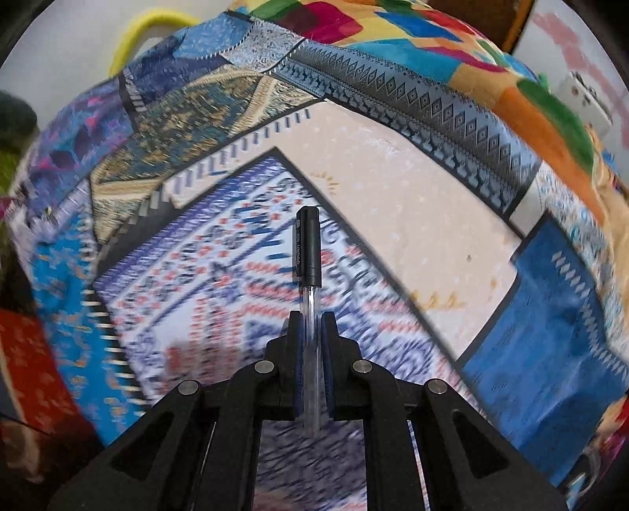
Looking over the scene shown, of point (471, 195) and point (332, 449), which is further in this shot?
point (471, 195)

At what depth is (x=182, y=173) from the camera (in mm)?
172

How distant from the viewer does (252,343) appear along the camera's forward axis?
0.13m

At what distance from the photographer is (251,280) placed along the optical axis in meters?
0.14

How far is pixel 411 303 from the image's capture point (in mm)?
135

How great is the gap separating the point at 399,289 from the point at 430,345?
4.1 cm

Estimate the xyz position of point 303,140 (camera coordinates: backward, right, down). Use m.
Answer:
(-0.174, -0.002, -0.093)

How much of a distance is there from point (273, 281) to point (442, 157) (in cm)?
21.2

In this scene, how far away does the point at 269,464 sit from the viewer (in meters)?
0.10

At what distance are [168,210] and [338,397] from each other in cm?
16.9

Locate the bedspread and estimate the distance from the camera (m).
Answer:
(393, 220), 0.149 m

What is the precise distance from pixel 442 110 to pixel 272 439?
31.2 cm

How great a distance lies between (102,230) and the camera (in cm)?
16.0

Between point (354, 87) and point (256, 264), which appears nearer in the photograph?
point (256, 264)

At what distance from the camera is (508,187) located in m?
0.17

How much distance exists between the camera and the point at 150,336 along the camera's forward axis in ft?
0.43

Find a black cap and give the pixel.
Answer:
(308, 252)

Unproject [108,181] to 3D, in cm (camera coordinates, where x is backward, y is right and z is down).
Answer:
(-18.3, -21.0, -8.4)

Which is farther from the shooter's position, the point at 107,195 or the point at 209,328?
the point at 107,195
